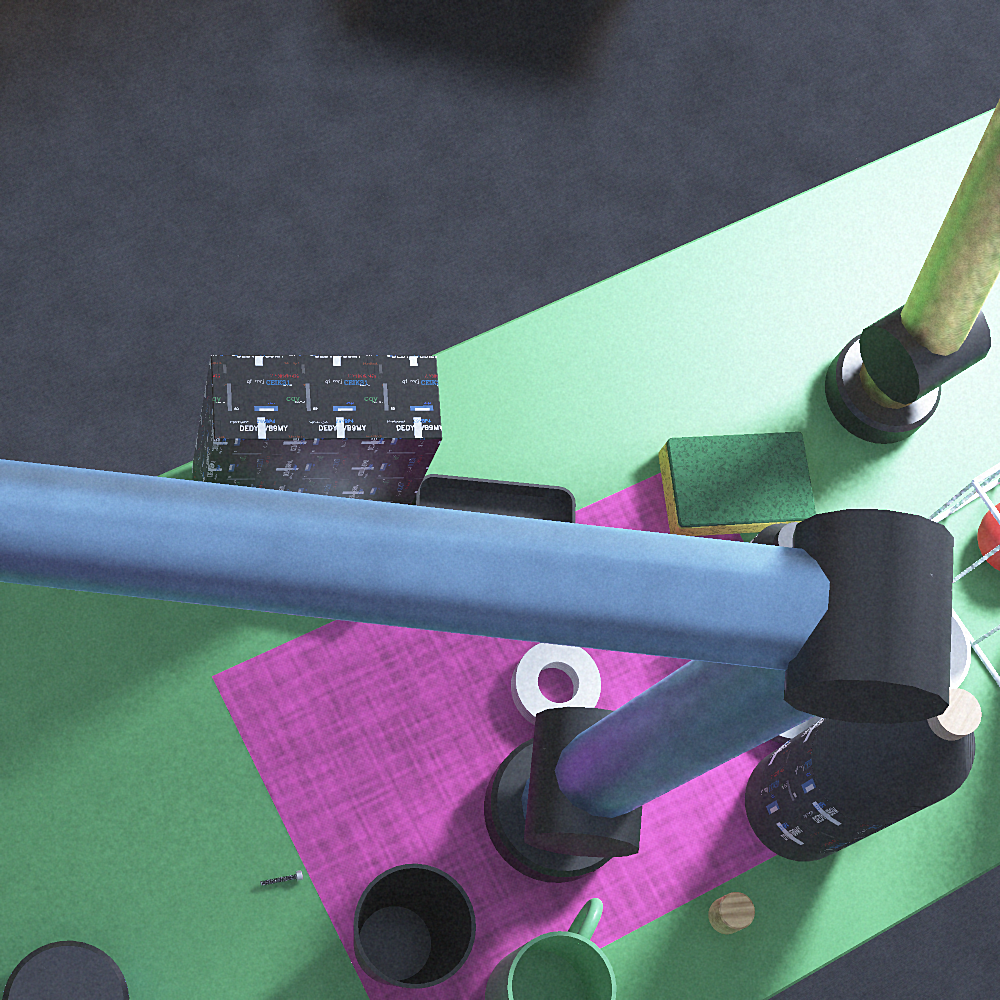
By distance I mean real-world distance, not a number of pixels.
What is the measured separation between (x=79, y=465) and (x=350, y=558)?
5.076 ft

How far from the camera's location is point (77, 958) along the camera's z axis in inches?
57.46

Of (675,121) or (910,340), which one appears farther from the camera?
(675,121)

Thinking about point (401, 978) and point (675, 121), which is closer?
point (401, 978)

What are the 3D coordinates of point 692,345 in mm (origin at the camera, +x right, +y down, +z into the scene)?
(157, -126, 1739)

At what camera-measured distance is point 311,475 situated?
1.481m

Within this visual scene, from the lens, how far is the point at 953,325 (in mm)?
1585

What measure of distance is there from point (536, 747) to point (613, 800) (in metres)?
0.104

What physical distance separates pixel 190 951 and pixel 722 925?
1.266 ft

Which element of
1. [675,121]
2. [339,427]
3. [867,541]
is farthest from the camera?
[675,121]

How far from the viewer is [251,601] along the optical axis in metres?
1.064

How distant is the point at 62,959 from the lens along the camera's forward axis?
1.457 meters

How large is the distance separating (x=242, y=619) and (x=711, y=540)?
607mm

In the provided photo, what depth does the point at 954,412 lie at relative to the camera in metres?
1.765

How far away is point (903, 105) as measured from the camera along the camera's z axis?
2920 millimetres

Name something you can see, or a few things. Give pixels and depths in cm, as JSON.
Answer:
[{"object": "cylinder", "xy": [731, 913], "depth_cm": 156.2}, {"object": "sponge", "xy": [735, 482], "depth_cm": 167.2}]

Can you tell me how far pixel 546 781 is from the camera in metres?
1.460

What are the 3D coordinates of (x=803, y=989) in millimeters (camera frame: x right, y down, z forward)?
(355, 572, 2499)
